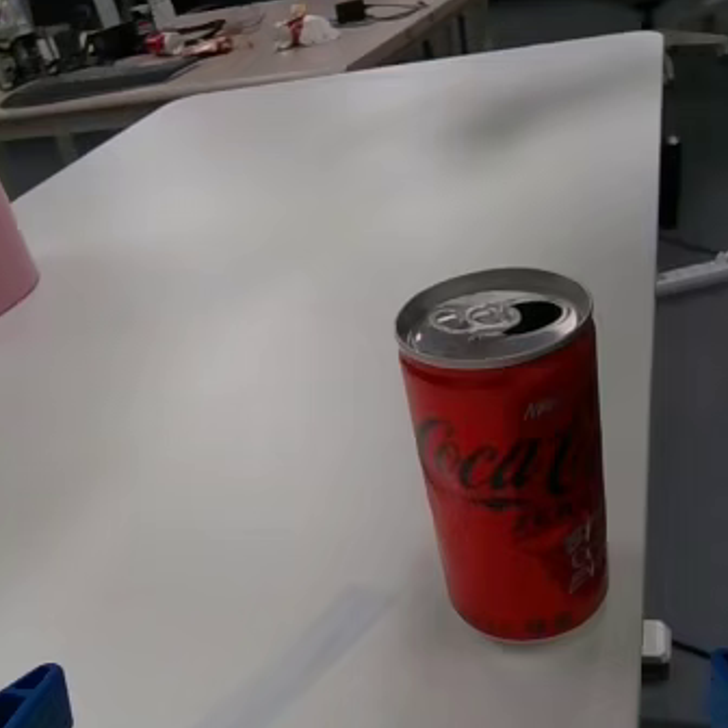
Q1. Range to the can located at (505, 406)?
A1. Around 21.2 cm.

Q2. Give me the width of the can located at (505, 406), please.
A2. Maybe 4.9 cm.

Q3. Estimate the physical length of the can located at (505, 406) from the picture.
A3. 11.0 cm or so.

